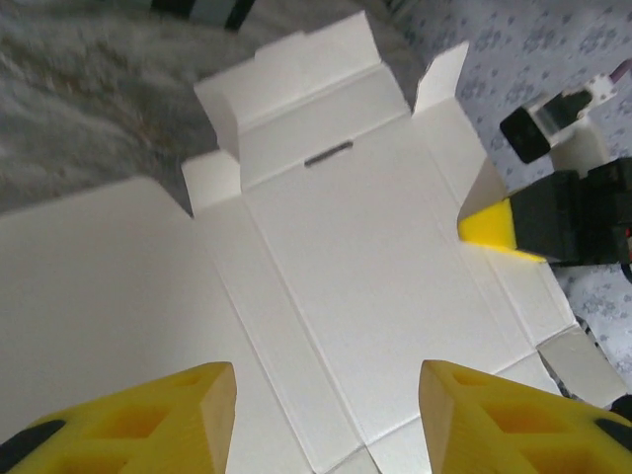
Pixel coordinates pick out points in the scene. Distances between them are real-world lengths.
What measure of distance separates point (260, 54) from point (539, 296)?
264mm

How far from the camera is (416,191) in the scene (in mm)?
285

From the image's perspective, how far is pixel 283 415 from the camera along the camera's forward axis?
251mm

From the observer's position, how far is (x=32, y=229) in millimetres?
247

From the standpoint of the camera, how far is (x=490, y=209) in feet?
0.87

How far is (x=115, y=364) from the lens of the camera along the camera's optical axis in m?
0.24

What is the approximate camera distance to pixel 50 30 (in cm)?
30.9

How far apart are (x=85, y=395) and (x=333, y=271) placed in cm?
17.1

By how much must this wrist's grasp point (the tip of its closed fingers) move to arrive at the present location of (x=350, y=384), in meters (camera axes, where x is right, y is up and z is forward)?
(0.019, -0.065, 0.171)

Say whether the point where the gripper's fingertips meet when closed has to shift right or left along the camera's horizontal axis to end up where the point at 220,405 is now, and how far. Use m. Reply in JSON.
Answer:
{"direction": "left", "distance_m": 0.023}

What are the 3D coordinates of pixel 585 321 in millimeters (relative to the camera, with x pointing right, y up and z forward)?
(490, -156, 711)

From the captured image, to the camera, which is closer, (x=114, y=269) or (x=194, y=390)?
(x=194, y=390)

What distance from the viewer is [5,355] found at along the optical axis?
21.7 cm

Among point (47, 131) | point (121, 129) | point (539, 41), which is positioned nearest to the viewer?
point (47, 131)

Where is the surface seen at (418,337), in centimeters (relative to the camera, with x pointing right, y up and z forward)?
(6.8, -7.0, 27.1)

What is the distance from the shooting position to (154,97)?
13.53 inches

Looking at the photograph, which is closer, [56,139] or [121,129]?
[56,139]

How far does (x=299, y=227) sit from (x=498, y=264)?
0.15 m

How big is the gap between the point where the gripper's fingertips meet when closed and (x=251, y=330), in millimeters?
176

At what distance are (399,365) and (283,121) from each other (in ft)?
0.64

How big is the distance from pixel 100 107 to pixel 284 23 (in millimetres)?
299

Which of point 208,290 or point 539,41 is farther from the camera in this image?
point 539,41

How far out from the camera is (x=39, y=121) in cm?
27.6

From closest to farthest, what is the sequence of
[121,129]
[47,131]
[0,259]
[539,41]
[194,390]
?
[194,390]
[0,259]
[47,131]
[121,129]
[539,41]

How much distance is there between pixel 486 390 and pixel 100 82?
361mm

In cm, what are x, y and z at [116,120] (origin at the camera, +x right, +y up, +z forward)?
(-16.6, 9.5, 31.2)

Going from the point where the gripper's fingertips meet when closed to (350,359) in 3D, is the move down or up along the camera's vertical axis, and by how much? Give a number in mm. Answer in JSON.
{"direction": "down", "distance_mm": 49}
